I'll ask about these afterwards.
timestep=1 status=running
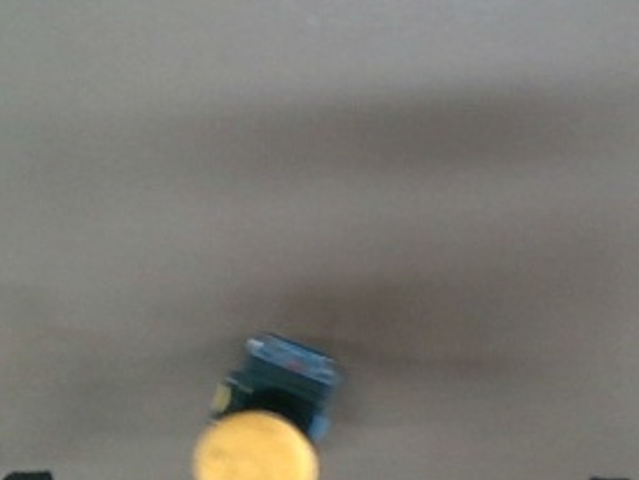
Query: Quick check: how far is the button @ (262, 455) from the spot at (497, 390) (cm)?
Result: Roughly 11.3 centimetres in a straight line.
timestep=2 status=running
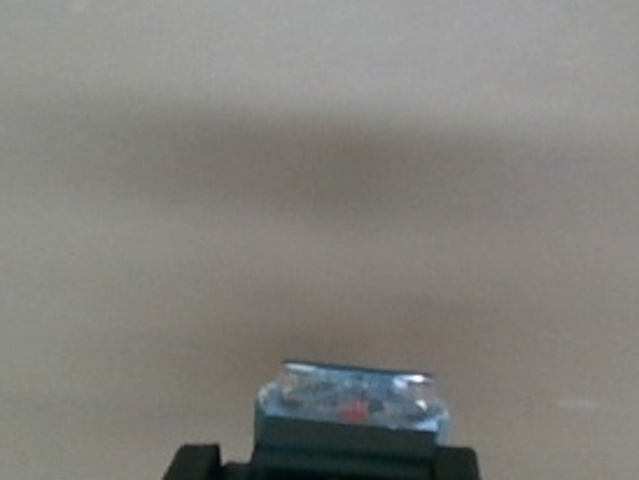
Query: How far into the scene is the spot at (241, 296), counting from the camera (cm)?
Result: The depth is 33.7 centimetres.
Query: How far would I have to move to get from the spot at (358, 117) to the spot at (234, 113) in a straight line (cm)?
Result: 4.4 centimetres or so.
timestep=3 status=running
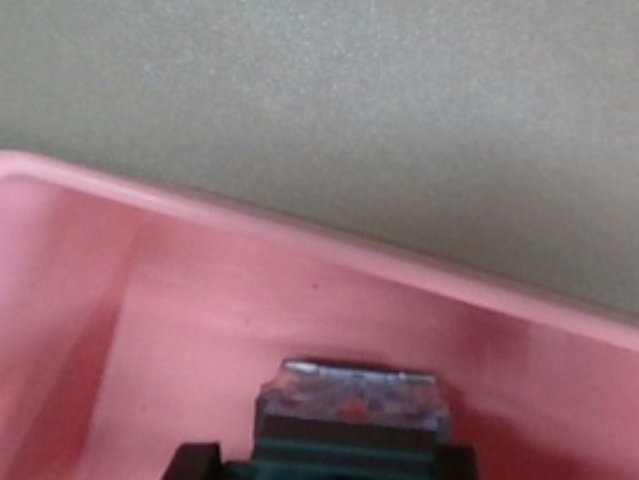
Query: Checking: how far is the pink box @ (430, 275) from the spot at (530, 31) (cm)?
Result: Best guess: 8.2 centimetres.
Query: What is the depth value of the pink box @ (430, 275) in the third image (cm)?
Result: That's 13.7 centimetres.
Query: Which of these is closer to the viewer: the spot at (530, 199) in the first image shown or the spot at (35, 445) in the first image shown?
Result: The spot at (530, 199) in the first image shown is closer.
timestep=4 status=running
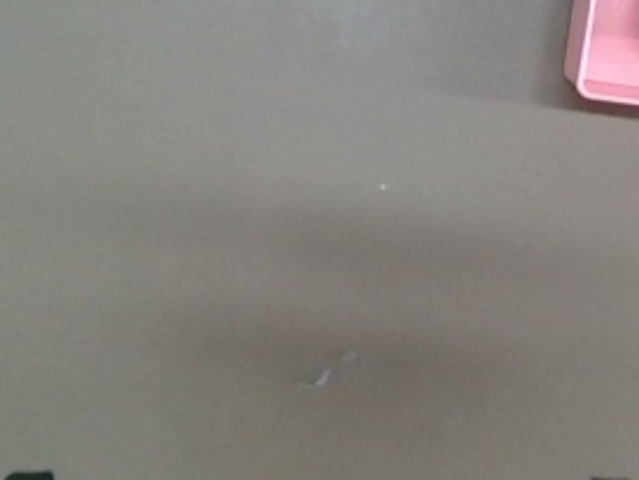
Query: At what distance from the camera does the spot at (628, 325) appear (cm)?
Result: Somewhere near 59.1 centimetres.
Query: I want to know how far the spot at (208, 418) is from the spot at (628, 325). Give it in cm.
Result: Looks like 28.5 centimetres.
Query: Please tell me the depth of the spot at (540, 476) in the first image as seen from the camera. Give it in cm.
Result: The spot at (540, 476) in the first image sits about 37.8 centimetres away.
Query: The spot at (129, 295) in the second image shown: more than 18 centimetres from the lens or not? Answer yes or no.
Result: Yes.
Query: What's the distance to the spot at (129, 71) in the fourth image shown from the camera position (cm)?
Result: It's 56.9 centimetres away.
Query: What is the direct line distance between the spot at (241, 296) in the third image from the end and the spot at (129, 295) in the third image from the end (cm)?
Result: roughly 4.1 centimetres
